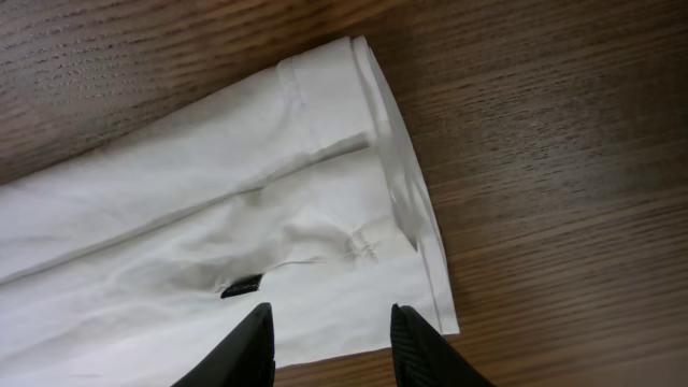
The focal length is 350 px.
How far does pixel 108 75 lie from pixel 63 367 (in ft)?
0.603

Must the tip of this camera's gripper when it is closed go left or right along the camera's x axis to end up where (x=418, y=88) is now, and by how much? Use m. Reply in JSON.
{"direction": "right", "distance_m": 0.031}

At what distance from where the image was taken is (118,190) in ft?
0.479

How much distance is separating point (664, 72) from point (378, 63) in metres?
0.114

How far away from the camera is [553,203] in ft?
0.547

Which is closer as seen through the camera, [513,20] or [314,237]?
[513,20]

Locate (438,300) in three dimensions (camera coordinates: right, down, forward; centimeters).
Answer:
(5.4, 6.0, 19.4)

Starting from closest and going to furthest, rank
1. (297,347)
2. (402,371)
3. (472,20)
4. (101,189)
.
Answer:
(402,371) < (472,20) < (101,189) < (297,347)

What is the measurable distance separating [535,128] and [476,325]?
4.93 inches

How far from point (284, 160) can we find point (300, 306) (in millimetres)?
89

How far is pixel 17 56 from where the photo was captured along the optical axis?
124 mm

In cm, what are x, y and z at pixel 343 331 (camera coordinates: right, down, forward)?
(0.2, 8.1, 20.3)

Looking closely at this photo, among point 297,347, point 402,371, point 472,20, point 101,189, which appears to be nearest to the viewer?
point 402,371

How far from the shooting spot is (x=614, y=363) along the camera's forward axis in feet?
0.777

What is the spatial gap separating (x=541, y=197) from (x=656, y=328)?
0.473 ft

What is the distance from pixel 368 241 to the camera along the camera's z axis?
0.159 metres

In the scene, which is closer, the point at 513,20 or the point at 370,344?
the point at 513,20

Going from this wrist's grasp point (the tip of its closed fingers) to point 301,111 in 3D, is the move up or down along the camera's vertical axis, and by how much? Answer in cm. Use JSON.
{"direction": "up", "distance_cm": 6.5}

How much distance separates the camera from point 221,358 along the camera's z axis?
63 mm

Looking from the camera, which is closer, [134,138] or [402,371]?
[402,371]

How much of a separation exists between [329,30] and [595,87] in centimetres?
10.8

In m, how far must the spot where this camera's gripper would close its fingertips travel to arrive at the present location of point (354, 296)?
0.094

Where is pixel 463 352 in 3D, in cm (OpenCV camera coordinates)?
(7.9, 10.3, 22.3)

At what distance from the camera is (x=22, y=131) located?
13.8cm

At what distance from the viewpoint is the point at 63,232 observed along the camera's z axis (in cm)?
15.8

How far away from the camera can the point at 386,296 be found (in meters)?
0.188

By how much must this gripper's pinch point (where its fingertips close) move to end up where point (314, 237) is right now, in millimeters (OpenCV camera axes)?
(-12, -15, 61)
